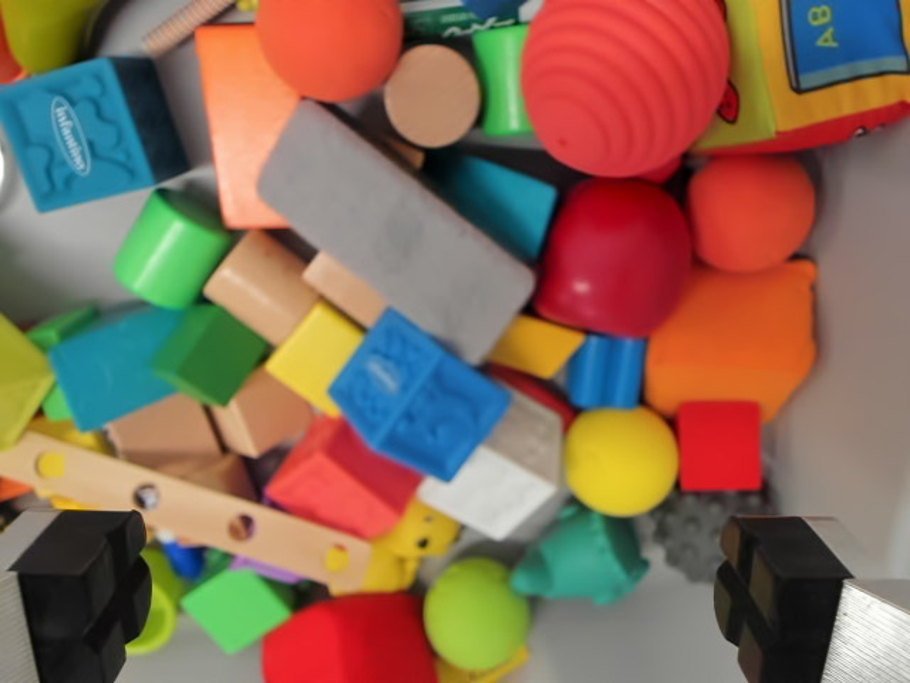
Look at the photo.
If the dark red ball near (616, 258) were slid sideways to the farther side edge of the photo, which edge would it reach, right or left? Left.
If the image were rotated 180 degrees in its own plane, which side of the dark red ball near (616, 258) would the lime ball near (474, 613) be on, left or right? Right.
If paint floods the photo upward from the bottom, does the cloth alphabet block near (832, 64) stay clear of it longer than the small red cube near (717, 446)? Yes.
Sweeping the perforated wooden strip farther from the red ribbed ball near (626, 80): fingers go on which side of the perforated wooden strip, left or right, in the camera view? Right.
